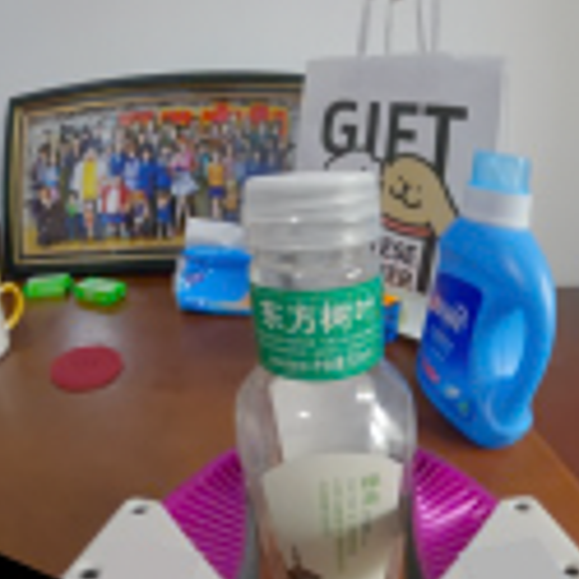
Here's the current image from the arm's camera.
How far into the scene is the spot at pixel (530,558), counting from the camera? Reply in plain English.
Close to 6.1 cm.
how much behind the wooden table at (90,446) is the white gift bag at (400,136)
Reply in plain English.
Roughly 13.8 cm.
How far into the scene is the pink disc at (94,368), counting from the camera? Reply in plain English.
Close to 40.0 cm.
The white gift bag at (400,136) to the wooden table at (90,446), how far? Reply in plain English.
44.7 cm or so.
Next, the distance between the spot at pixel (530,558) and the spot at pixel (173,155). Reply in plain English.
Estimated: 69.4 cm.
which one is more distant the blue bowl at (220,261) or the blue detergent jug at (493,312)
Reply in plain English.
The blue bowl, it's more distant.
